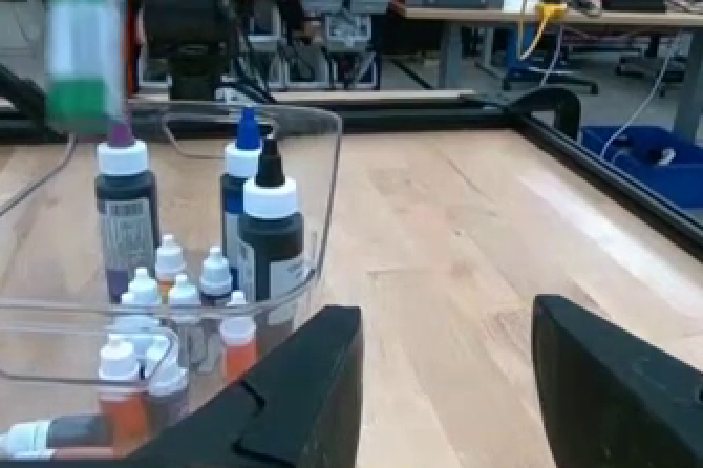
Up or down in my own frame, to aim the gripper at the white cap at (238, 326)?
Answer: down
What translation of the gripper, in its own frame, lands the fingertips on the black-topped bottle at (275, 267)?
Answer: 0.066 m left, 0.096 m down, 0.216 m forward
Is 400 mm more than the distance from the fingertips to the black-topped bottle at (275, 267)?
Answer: yes
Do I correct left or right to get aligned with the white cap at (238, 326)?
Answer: left
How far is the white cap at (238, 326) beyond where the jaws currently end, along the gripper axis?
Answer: around 0.115 m
